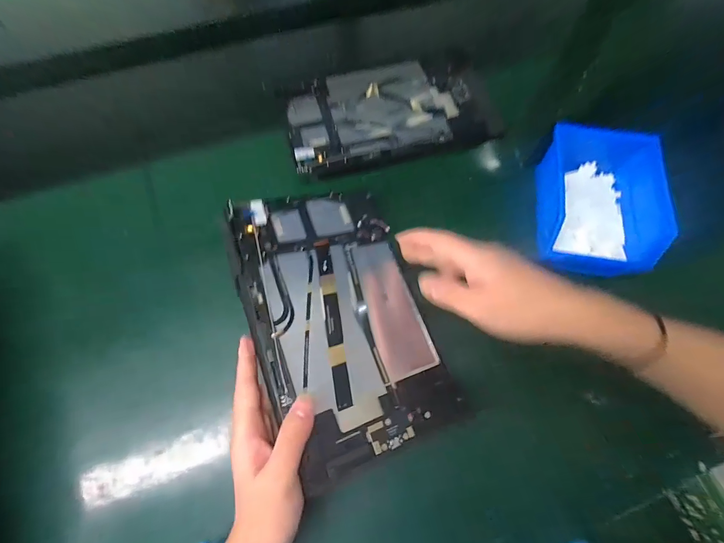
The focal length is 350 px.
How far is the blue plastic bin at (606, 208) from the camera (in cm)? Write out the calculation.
Opposite edges: (606, 128), (606, 276)
Actual size ≈ 16.2 cm
Size in pixels = 276 − 128 = 148 px
Depth = focal length × actual size / size in pixels = 350 × 16.2 / 148 = 38.3 cm
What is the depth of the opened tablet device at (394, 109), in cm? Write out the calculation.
Opposite edges: (288, 135), (486, 94)
Actual size ≈ 25.8 cm
Size in pixels = √((486 − 288)² + (135 − 94)²) = 202 px
Depth = focal length × actual size / size in pixels = 350 × 25.8 / 202 = 44.7 cm
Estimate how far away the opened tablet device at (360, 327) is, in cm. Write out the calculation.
Opposite edges: (230, 200), (349, 474)
Actual size ≈ 26.4 cm
Size in pixels = √((349 − 230)² + (474 − 200)²) = 299 px
Depth = focal length × actual size / size in pixels = 350 × 26.4 / 299 = 30.9 cm
